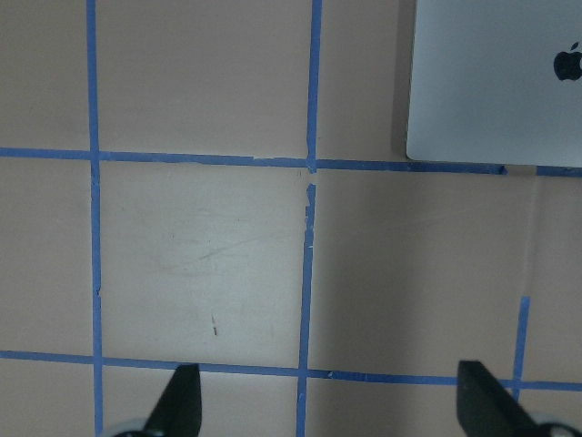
**Checking: how far is the point at (322, 17) from my camera right now?
1) 30.0 inches
2) 17.1 inches**
2)

**How far back from the lens is the point at (324, 194)?
1) 18.1 inches
2) 11.3 inches
3) 7.1 inches
4) 28.7 inches**
1)

**Quick one: depth of the point at (58, 329)?
1) 9.5 inches
2) 13.6 inches
3) 19.4 inches
4) 27.7 inches**
3)

**Estimate depth: the point at (536, 198).
1) 70.1 inches
2) 35.1 inches
3) 17.6 inches**
3)

**Let me know the depth of the point at (322, 187).
1) 18.0 inches
2) 12.5 inches
3) 8.7 inches**
1)

**Quick one: depth of the point at (182, 332)?
1) 42.0 inches
2) 19.2 inches**
2)

**Quick one: depth of the point at (290, 387)?
1) 37.4 inches
2) 19.2 inches
3) 72.8 inches
4) 141.6 inches**
2)

